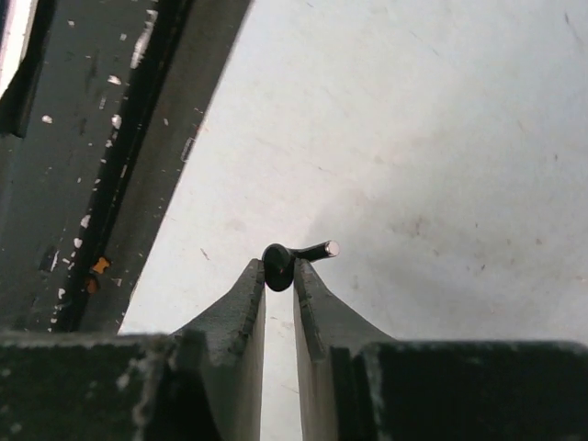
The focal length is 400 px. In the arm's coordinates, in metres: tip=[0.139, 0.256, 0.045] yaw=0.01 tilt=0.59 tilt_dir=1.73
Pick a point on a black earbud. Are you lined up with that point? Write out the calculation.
Black earbud: at (278, 257)
Spot straight below the gripper: (288, 233)
Gap right in the picture ≈ 0.000 m
Gap up in the picture ≈ 0.005 m, ignoring height (the point only appears below the landing spot because of the viewpoint)
Picture right, in the arm's axes = (cos(yaw), sin(yaw)) = (cos(0.01), sin(0.01)) = (1.000, 0.010)
Picture up, in the arm's axes = (-sin(yaw), cos(yaw)) = (-0.010, 1.000)
Move = gap right × picture right + gap up × picture up = 0.000 × (1.000, 0.010) + 0.005 × (-0.010, 1.000) = (0.000, 0.005) m
Goal = tip + move = (0.139, 0.256) + (0.000, 0.005) = (0.139, 0.261) m
Distance to move = √(0.000² + 0.005²) = 0.005 m
Lined up (within 0.02 m)? 0.005 < 0.02, so yes
